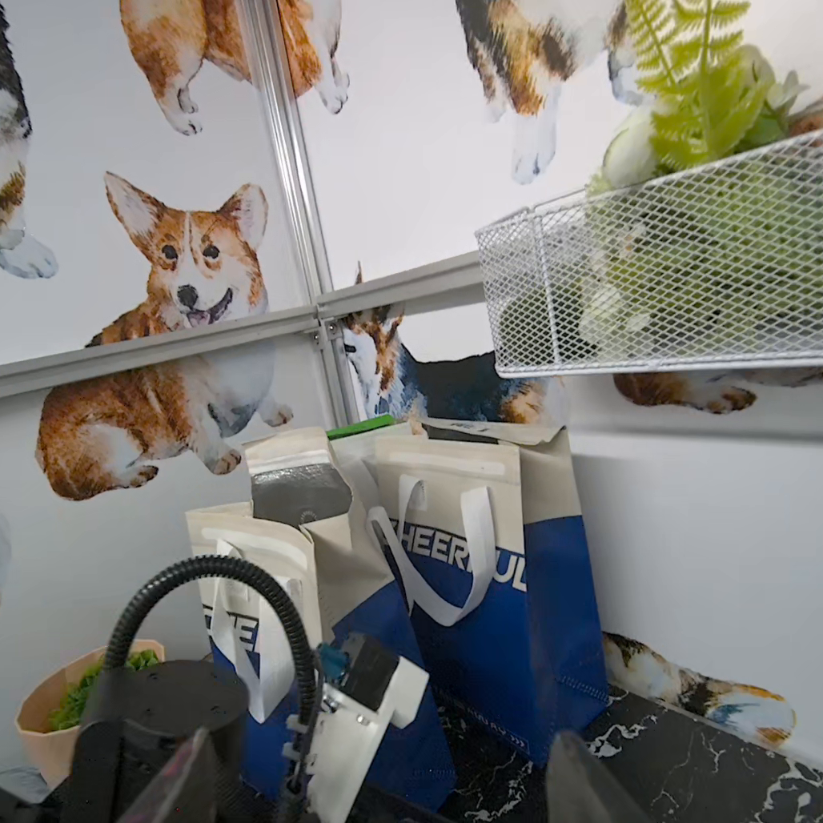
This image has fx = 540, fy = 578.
To close up the packing gap between the gripper and the white handle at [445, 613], which direction should the white handle be pushed, as seen from the camera, right or left?

Left

A stop to keep the white handle from being dragged toward the gripper should go on which side of the white handle, left or right, in the camera's view?

Left

